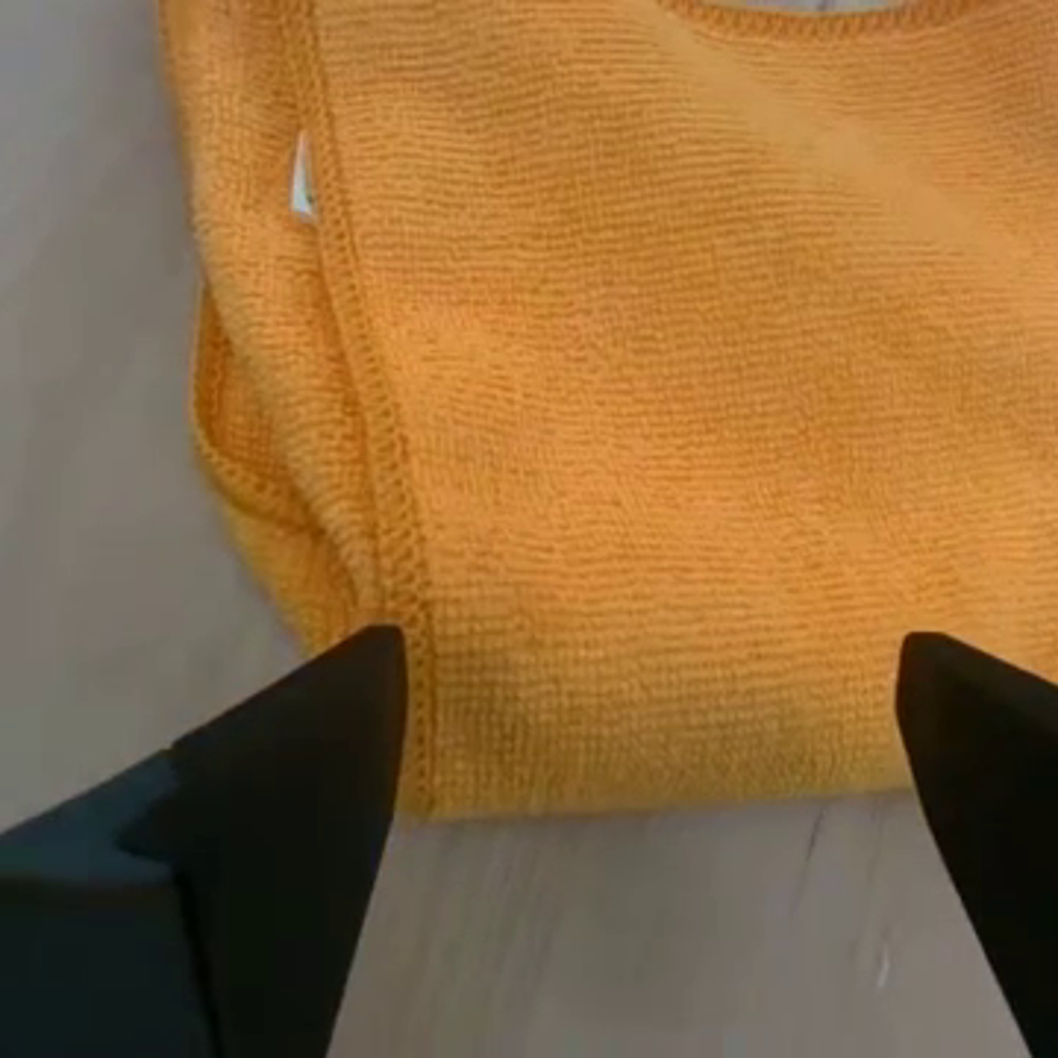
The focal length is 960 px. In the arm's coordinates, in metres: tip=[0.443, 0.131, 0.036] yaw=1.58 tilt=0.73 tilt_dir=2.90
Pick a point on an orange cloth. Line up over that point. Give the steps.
Orange cloth: pixel (771, 351)
Where the gripper would land: (606, 719)
Offset right in the image ≈ 0.030 m
Offset up in the image ≈ 0.061 m
Image right, in the arm's axes = (cos(yaw), sin(yaw)) = (cos(1.58), sin(1.58)) = (-0.009, 1.000)
Image up, in the arm's axes = (-sin(yaw), cos(yaw)) = (-1.000, -0.009)
Move = offset right × image right + offset up × image up = 0.030 × (-0.009, 1.000) + 0.061 × (-1.000, -0.009) = (-0.061, 0.029) m
New position = tip + move = (0.443, 0.131) + (-0.061, 0.029) = (0.382, 0.160) m
Distance to move = √((-0.061)² + 0.029²) = 0.068 m
Lined up already (within 0.02 m)? 0.068 ≥ 0.02, so no
